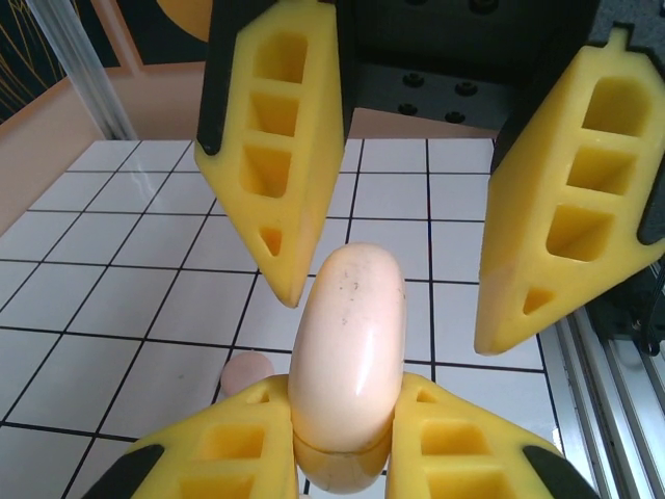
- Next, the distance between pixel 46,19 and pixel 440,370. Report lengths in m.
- It comes to 0.767 m.
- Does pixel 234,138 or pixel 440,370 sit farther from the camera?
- Pixel 440,370 is more distant.
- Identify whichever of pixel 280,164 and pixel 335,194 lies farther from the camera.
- I think pixel 335,194.
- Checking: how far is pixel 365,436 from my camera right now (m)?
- Approximately 0.073 m.
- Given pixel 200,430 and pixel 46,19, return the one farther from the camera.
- Pixel 46,19.
